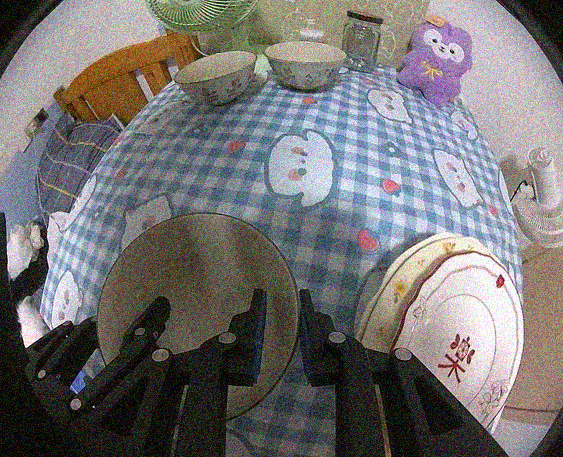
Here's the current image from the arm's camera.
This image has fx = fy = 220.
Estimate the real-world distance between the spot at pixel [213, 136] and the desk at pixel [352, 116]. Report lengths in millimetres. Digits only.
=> 194
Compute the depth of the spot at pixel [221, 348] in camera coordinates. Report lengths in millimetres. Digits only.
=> 70
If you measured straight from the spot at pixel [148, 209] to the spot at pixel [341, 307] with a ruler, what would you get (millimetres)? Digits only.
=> 228
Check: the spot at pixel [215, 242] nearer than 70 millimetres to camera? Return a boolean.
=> false
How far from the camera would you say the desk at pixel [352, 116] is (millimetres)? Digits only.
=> 258
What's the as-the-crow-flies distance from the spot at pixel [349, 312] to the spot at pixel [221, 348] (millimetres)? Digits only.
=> 128
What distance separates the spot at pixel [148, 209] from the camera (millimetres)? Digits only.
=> 216
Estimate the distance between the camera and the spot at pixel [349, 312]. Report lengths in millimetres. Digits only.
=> 168
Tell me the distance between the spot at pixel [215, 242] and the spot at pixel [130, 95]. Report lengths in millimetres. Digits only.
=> 866
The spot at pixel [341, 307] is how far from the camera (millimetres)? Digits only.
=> 170
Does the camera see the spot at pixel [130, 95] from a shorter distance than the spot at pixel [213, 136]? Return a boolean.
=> false
